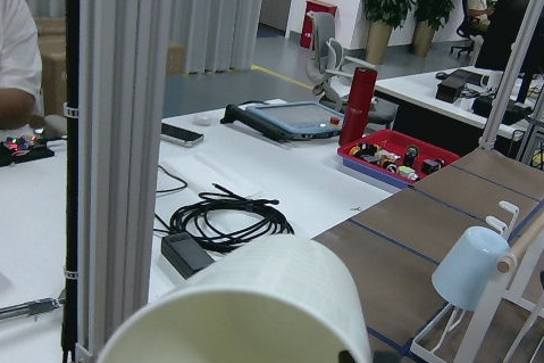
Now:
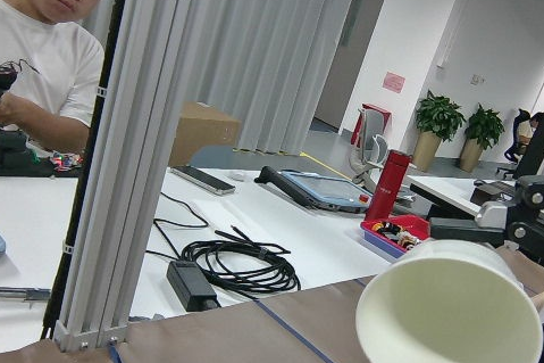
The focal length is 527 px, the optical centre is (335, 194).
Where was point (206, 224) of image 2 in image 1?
[185, 184]
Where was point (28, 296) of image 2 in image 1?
[32, 310]
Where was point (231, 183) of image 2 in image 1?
[197, 131]
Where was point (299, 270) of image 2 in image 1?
[289, 216]
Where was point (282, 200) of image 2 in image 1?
[252, 139]
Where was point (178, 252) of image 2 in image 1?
[166, 222]
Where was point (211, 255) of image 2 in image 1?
[200, 218]
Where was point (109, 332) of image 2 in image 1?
hidden
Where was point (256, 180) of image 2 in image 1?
[222, 121]
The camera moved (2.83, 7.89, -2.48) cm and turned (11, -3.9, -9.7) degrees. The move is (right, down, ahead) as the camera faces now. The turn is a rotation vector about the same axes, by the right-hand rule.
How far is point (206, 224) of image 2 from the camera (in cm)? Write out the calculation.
Same point in image 1: (185, 184)
Lens distortion: small
Without the rotation = (185, 184) rotated by (-11, 3.9, 9.7) degrees = (217, 263)
Shift in y = 263 − 224 = 39 px
Pixels from centre = 263 − 194 = 69 px
Depth = (focal length × move down − pixels from centre × move ahead) / shift = (527 × 7.89 − 69 × (-2.48)) / 39 = (4158.03 − (-171.12)) / 39 = 4329.15 / 39 = 111.0 cm
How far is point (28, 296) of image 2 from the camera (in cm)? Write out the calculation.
Same point in image 1: (32, 310)
Lens distortion: small
Without the rotation = (32, 310) rotated by (-11, 3.9, 9.7) degrees = (40, 363)
Shift in y = 363 − 296 = 67 px
Pixels from centre = 363 − 194 = 169 px
Depth = (focal length × move down − pixels from centre × move ahead) / shift = (527 × 7.89 − 169 × (-2.48)) / 67 = (4158.03 − (-419.12)) / 67 = 4577.15 / 67 = 68.3 cm
